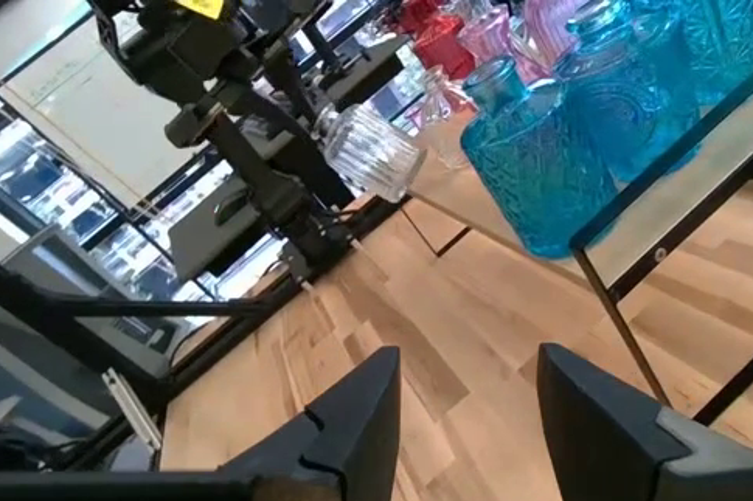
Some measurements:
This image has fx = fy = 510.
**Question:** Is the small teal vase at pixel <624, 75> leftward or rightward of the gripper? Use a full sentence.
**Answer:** To line up with the small teal vase at pixel <624, 75>, the gripper must shift right.

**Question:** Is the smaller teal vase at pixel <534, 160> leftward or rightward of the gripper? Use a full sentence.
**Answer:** To line up with the smaller teal vase at pixel <534, 160>, the gripper must shift right.

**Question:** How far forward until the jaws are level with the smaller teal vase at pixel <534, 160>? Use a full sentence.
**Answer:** The approach depth from the fingertips to the smaller teal vase at pixel <534, 160> is about 6.5 inches.

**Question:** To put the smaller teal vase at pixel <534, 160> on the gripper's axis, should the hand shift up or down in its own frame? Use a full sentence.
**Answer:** In the gripper's frame, pointing straight at the smaller teal vase at pixel <534, 160> requires the gripper to move up.

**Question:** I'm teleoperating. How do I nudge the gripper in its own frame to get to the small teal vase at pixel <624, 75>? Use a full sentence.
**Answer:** The fingertips will meet the small teal vase at pixel <624, 75> after a gripper-frame move of 3.5 inches to the right, 2.5 inches up and 6.8 inches forward.

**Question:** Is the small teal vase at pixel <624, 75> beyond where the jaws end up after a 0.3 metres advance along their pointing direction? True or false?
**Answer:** false

